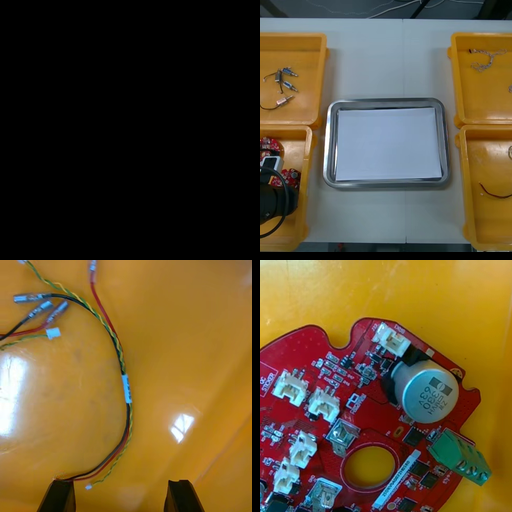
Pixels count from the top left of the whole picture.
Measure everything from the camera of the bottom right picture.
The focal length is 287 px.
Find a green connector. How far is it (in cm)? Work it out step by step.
Pixel: (461, 454)
Edge pixels: (436, 439), (489, 477)
Size in the image = sqrt((489 - 436)**2 + (477 - 439)**2) = 65 px
Real size ~ 2.0 cm
Depth = focal length * real size / size in the image = 287 * 2.0 / 65 = 8.8 cm
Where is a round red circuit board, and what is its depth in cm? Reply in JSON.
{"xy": [350, 439], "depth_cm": 9.2}
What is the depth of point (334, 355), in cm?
8.2
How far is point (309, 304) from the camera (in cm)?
9.0
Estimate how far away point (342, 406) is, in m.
0.088
